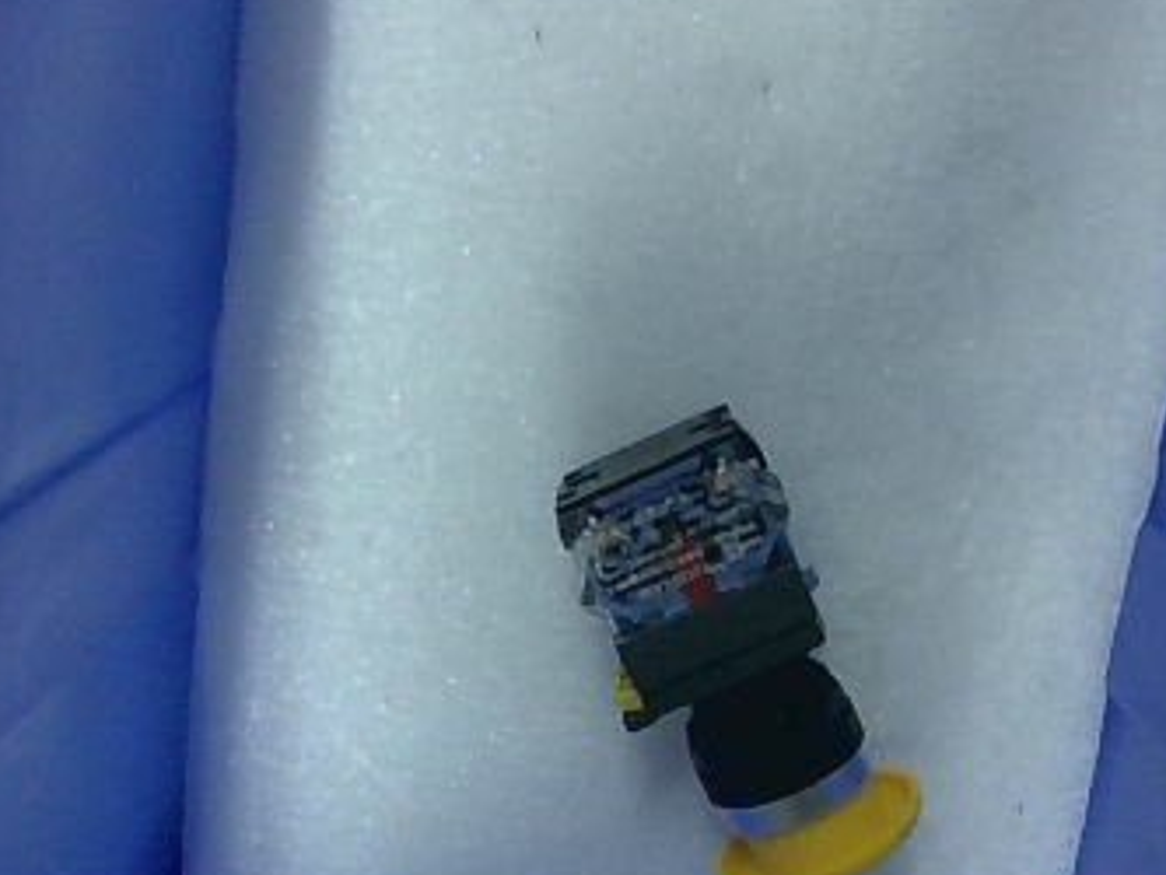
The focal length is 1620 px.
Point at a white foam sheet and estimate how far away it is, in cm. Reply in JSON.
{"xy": [758, 22], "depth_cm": 27.6}
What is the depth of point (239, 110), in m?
0.28
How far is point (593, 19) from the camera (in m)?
0.28
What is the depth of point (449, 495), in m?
0.29
